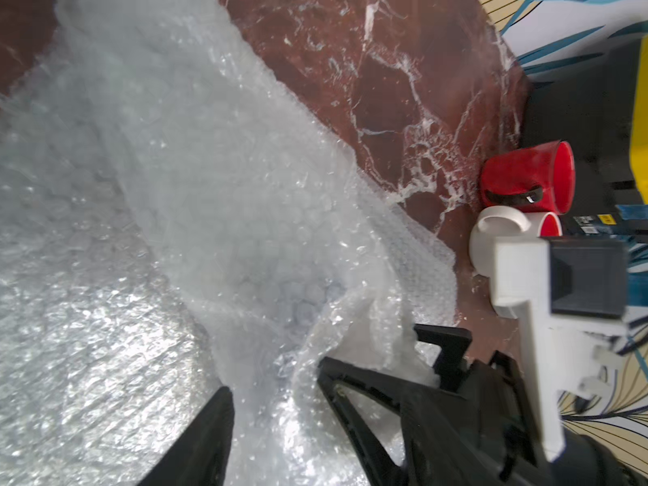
**Say how the jaws should travel, in their own frame, to arrive at the red mug located at (x=526, y=177).**
0.262m right, 0.002m up, 0.273m forward.

**How far do I shift left or right to line up with the white mug located at (x=502, y=220)?**
0.235m right.

**Forward gap along the approach axis between gripper tips and the white mug located at (x=502, y=220)?**
0.255m.

